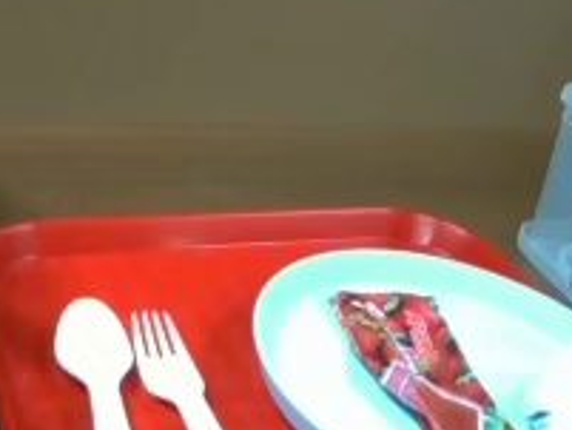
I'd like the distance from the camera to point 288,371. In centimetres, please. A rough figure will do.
41 centimetres
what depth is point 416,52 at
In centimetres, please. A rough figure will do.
70 centimetres
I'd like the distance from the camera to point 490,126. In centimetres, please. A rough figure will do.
77 centimetres
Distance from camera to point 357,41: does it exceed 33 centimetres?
Yes
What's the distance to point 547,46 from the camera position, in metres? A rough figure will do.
0.75 metres
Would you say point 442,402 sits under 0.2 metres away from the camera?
No
